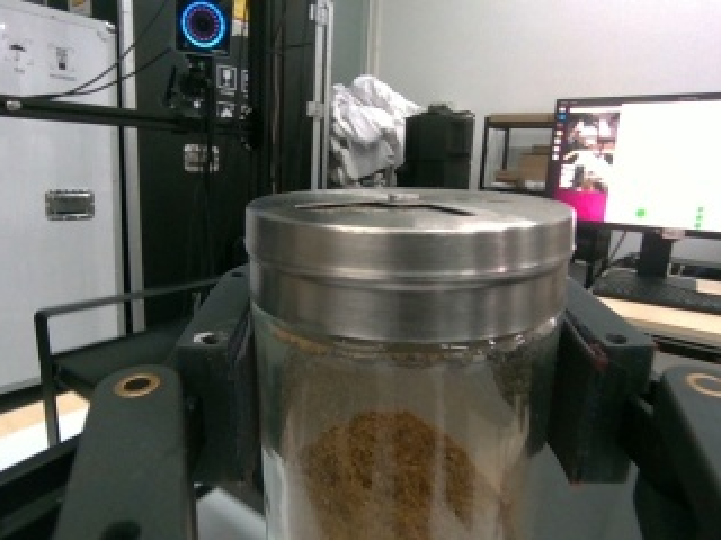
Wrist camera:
* **the jar near (x=408, y=372) depth (from camera) (feet):** 0.2
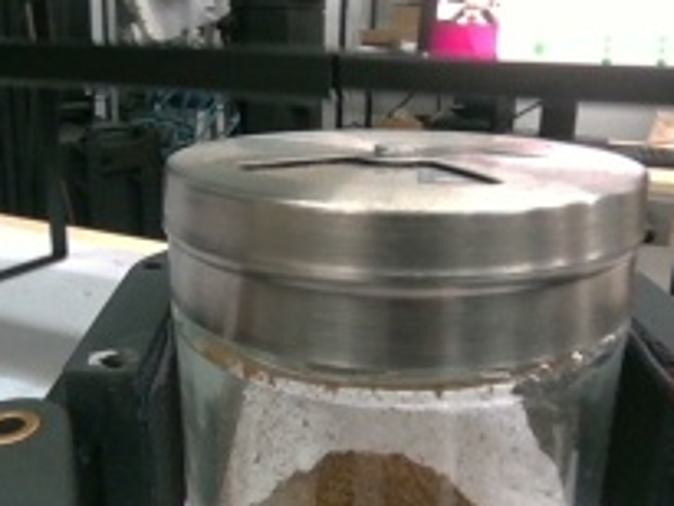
* **the jar near (x=402, y=409) depth (from camera) (feet):** 0.2
